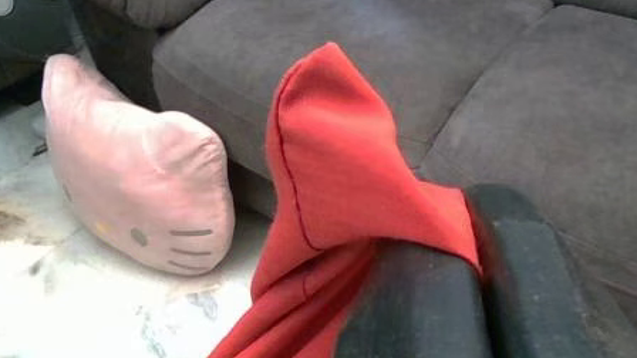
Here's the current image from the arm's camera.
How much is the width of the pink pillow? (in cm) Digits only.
37.5
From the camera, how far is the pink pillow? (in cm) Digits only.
95.3
